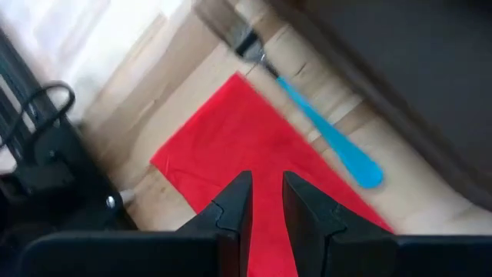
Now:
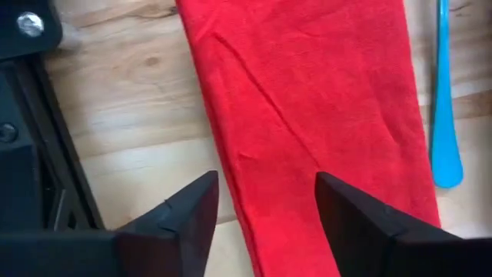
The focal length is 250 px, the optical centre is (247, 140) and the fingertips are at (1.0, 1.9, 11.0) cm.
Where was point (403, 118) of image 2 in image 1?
[300, 156]
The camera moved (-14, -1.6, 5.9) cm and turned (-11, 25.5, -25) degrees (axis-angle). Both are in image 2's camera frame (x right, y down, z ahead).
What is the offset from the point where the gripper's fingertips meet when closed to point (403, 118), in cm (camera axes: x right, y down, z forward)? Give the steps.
In image 1: (300, 156)
Lens distortion: small
Corrected for the turn = (300, 156) rotated by (11, -25.5, 25) degrees = (189, 105)
Parallax in x = 189 - 403 = -214 px
Pixels from centre = 189 - 247 = -58 px
Depth = (focal length × move right - pixels from centre × move ahead) / parallax = (250 × (-14) - (-58) × 5.9) / (-214) = (-3500 - (-342.2)) / (-214) = -3157.8 / (-214) = 14.8 cm
Right of the camera ≈ 9.4 cm
Down from the camera ≈ -1.3 cm
From the fingertips = (right, down, depth) - fingertips = (9.4, -1.3, 14.8) - (1.0, 1.9, 11.0) = (8.4, -3.2, 3.8) cm
Is that point where the fingertips would close? no
